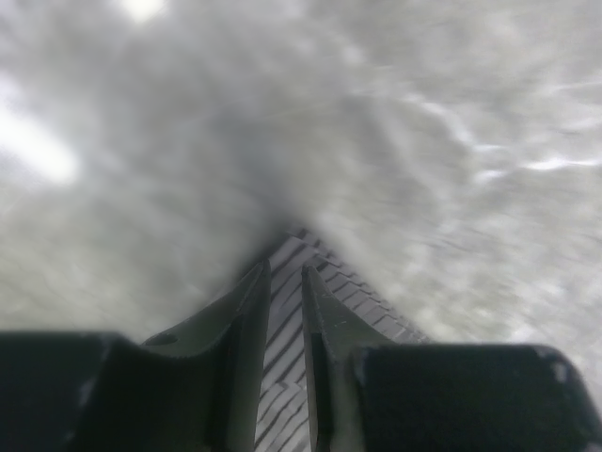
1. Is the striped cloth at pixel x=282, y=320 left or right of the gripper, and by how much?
Left: 0.3 centimeters.
